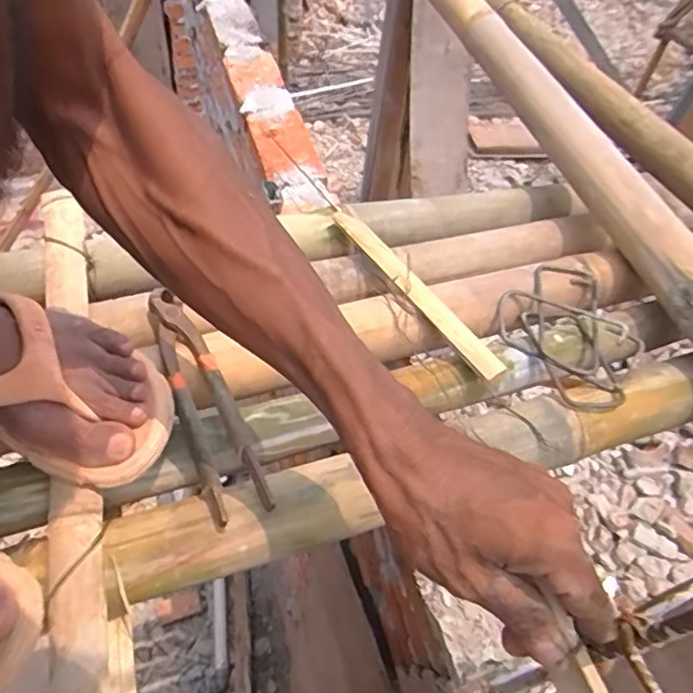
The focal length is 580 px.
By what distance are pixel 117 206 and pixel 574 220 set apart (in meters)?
0.546

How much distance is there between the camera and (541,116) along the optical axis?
0.671 meters

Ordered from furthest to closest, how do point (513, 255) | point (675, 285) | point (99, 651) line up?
point (513, 255) > point (675, 285) > point (99, 651)

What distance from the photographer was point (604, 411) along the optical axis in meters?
0.502

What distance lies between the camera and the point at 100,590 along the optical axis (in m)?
0.391

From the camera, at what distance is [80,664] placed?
363 millimetres

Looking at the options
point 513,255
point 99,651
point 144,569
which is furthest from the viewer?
point 513,255

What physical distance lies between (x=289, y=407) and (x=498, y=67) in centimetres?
53.9

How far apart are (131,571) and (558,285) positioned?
45.9 cm

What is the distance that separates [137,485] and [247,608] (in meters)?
1.952

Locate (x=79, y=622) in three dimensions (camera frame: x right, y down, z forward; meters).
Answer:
(-0.172, 0.178, 0.375)

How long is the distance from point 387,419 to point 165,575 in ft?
0.760

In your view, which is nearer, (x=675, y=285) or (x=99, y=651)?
(x=99, y=651)

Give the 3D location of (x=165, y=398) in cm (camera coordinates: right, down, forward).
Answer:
(-13.8, 3.9, 43.9)

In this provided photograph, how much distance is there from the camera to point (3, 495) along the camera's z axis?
0.426 meters

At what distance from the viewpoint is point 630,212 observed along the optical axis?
0.571 m

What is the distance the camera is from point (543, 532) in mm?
262

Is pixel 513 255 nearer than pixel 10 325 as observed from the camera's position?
No

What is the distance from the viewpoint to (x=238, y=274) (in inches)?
11.39

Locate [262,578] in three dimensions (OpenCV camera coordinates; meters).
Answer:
(-0.320, 0.882, 2.221)

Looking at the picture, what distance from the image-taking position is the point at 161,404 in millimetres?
435

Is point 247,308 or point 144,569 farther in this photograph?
point 144,569

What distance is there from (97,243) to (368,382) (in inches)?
14.61
